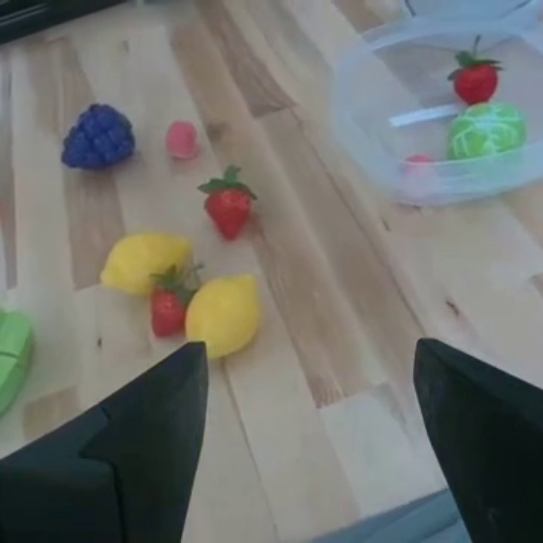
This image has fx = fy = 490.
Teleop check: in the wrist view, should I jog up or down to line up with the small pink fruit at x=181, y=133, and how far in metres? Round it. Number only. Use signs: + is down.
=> -0.02
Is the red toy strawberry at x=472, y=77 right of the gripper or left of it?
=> right
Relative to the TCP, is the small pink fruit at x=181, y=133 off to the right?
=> No.
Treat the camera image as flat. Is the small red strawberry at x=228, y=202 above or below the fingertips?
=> Above.
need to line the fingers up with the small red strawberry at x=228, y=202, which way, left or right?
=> left
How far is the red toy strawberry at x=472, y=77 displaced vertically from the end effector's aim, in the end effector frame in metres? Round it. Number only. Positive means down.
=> -0.07
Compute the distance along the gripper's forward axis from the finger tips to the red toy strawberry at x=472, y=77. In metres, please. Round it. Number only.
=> 0.31
